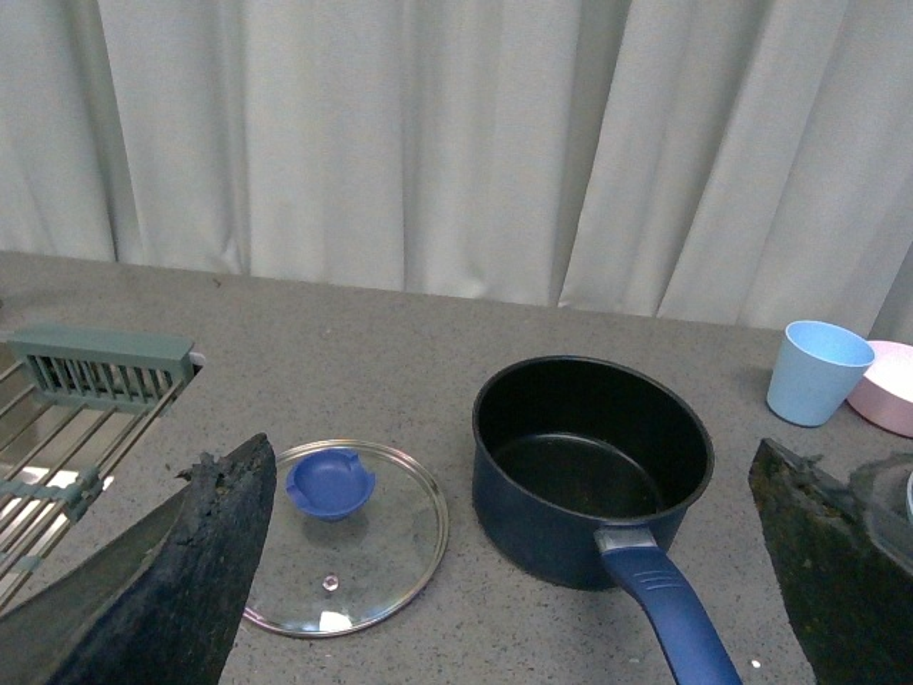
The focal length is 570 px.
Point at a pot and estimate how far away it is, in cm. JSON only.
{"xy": [594, 460], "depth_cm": 48.5}
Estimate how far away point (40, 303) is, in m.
0.673
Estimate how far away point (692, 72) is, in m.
0.569
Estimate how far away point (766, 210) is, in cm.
61.9
